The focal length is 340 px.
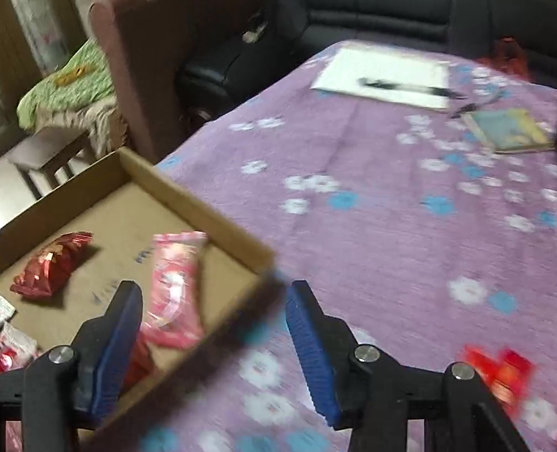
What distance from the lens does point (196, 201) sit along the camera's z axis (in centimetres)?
24.8

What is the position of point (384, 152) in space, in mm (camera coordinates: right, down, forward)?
(112, -73, 335)

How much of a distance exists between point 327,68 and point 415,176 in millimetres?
264

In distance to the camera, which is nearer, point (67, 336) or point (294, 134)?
point (67, 336)

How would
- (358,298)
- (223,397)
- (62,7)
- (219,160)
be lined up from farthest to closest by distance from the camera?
(62,7), (219,160), (358,298), (223,397)

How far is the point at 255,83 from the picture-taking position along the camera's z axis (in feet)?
3.97

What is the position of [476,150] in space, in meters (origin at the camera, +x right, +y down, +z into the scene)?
(0.229, -0.078, 0.329)

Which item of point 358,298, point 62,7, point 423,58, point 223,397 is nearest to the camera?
point 223,397

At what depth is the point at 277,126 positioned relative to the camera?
1.244 ft

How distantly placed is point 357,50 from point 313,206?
0.38 metres

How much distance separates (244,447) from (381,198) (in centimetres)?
22.2

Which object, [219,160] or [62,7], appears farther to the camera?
[62,7]

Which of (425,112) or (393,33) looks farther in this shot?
(393,33)

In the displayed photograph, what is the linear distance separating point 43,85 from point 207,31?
4.595 feet

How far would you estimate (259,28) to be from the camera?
4.454ft

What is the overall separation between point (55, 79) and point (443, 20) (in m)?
2.32

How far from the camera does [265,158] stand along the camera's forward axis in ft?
1.11

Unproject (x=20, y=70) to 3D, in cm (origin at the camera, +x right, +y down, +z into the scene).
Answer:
(-216.4, -133.7, 204.0)

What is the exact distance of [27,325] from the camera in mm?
206

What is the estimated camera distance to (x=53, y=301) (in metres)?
0.22

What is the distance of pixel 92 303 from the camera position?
0.23 metres

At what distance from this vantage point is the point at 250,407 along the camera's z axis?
182mm

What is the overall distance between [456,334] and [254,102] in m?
0.36
